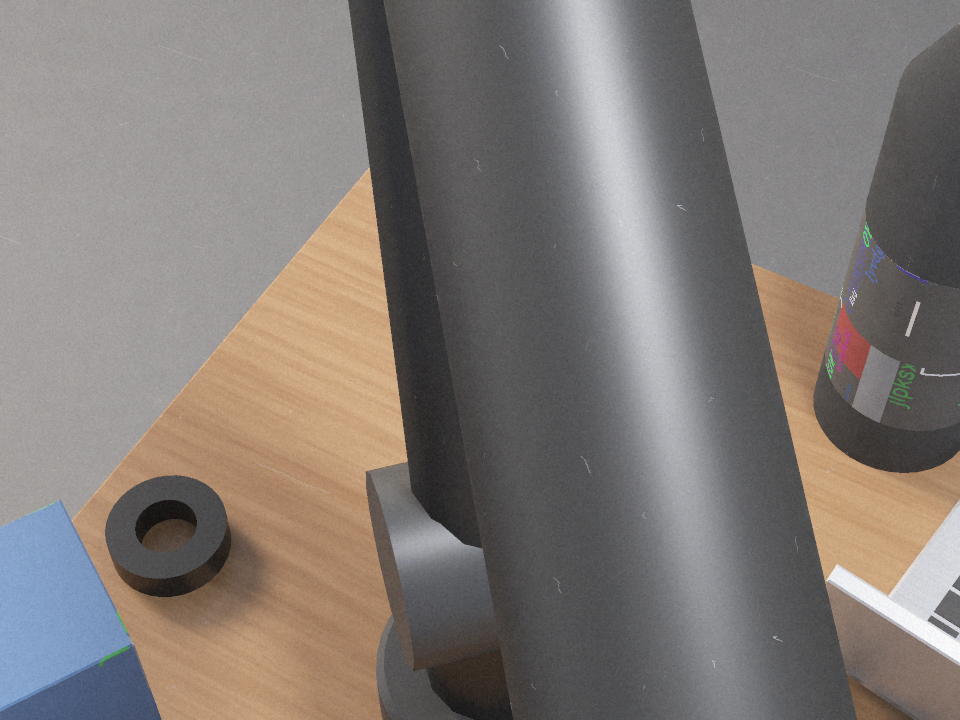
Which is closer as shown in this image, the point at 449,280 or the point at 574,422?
the point at 574,422

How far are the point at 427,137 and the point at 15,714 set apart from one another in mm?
324

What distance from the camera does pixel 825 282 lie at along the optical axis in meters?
1.970

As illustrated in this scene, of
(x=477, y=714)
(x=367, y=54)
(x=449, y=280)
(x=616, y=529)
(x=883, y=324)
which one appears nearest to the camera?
(x=616, y=529)

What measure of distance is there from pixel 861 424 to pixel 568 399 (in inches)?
22.98

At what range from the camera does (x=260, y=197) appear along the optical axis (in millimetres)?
2059

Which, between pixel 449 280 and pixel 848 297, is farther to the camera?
pixel 848 297

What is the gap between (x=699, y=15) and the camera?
2276 millimetres

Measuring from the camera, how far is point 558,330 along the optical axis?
0.305 m

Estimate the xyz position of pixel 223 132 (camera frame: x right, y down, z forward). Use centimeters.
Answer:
(-34.2, -30.4, 213.1)

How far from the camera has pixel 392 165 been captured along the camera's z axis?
539 mm

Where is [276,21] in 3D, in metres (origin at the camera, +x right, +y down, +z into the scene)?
(-0.289, -0.481, 2.269)

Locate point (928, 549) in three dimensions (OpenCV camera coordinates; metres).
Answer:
(0.233, 0.098, 0.829)

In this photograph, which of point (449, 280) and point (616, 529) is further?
point (449, 280)

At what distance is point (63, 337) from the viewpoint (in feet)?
6.291

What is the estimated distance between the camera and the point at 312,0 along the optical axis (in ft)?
7.534

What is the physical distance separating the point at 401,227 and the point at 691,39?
231 millimetres

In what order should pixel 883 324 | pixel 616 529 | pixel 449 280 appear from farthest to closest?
1. pixel 883 324
2. pixel 449 280
3. pixel 616 529

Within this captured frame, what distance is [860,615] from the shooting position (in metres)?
0.639

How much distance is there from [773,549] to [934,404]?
55.4cm

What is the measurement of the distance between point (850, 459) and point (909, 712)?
153 mm

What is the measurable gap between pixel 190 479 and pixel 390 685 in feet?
0.557

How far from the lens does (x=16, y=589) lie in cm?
58.3
